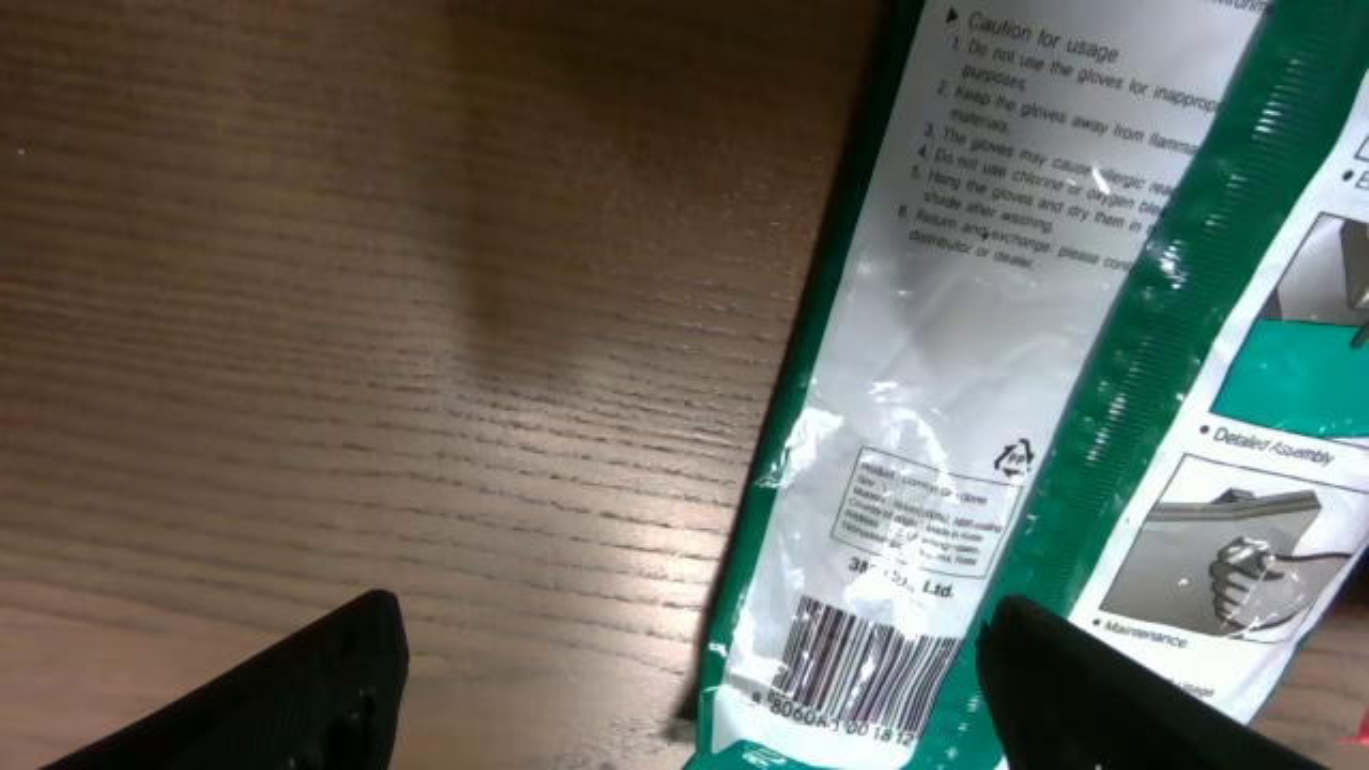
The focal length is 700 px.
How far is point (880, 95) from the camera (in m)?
0.117
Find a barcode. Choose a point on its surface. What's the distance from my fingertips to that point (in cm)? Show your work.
Where the fingertips would meet: at (682, 632), depth ≈ 9.5 cm
Barcode: at (863, 674), depth ≈ 15.2 cm
Forward = object depth - fingertip depth = 15.2 - 9.5 = 5.7 cm
Right of the fingertips ≈ 3.9 cm
Down from the fingertips ≈ 3.0 cm
Distance = √(forward² + right² + down²) = √(5.7² + 3.9² + 3.0²) = 7.5 cm
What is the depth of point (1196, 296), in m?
0.122
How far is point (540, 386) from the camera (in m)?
0.140
